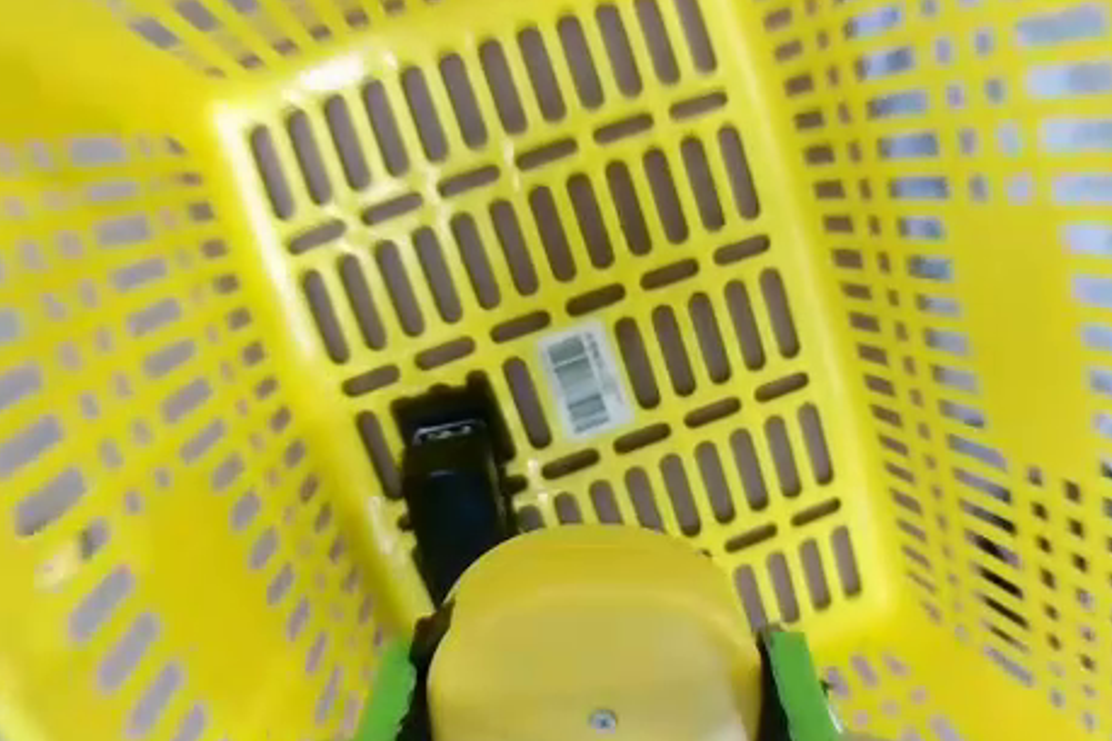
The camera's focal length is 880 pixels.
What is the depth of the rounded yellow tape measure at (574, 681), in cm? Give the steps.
Actual span ~ 5.1 cm
Opposite edges: (427, 681), (759, 681)
Apparent span = 759 - 427 = 332 px
Distance = focal length * actual span / apparent span = 880 * 5.1 / 332 = 13.5 cm
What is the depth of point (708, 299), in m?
0.286
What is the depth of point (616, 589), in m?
0.129
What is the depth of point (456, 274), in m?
0.277
